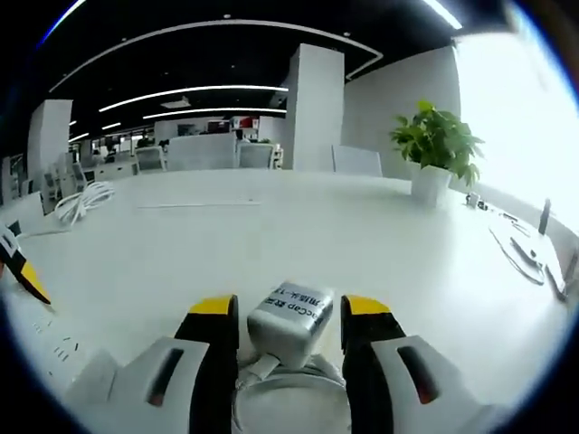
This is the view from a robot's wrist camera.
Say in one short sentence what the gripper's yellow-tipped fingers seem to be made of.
They seem to be made of plastic or rubber.

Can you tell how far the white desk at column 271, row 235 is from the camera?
0.254 metres.

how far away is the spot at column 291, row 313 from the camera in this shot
0.087 metres.

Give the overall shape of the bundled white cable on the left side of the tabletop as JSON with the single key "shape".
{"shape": "coiled loop"}

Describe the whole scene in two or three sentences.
A wide-angle view looks across a white tabletop in a bright, open office with a black ceiling and long strip lights. A potted green plant stands on the right, a white cable lies on the left, and the black and yellow fingers of a gripper reach in from the bottom. Chairs, partitions and more desks can be seen in the background.

